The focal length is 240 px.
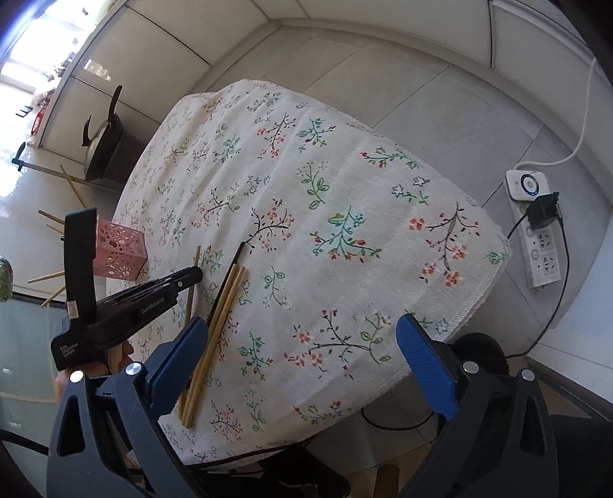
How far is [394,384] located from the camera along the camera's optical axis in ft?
0.461

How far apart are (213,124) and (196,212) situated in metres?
0.159

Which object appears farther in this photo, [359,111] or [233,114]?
[359,111]

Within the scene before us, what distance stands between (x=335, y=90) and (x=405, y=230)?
60.6cm

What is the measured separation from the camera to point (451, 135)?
38.8 cm

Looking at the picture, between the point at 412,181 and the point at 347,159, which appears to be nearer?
the point at 412,181

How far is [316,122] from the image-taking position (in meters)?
0.214

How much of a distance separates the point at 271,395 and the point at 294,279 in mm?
107

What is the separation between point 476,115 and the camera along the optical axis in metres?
0.358

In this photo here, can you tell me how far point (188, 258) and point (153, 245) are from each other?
0.128m

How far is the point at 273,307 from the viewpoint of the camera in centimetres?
19.8

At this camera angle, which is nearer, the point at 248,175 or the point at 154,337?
the point at 248,175

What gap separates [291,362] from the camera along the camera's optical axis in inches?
7.05

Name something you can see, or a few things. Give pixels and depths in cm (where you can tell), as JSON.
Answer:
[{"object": "pink holder", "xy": [121, 253], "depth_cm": 30.0}, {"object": "power strip", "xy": [539, 234]}, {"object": "dark pot", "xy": [104, 146]}]

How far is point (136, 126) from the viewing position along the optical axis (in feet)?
2.883

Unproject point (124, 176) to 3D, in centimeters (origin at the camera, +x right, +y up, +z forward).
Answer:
(-82.7, 35.5, 82.4)

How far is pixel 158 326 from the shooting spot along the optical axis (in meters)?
0.290

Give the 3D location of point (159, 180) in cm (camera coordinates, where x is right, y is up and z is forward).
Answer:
(-26.1, 13.3, 36.0)
